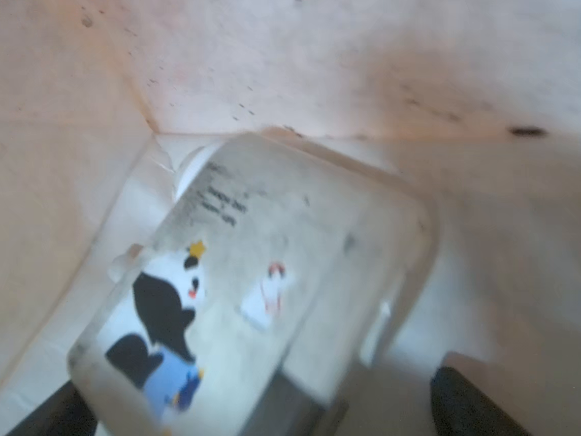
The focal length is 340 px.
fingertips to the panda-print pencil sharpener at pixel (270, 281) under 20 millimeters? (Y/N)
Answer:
N
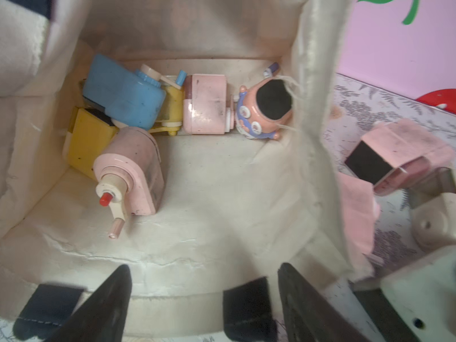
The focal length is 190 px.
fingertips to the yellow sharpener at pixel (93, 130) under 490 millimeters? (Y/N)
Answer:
Y
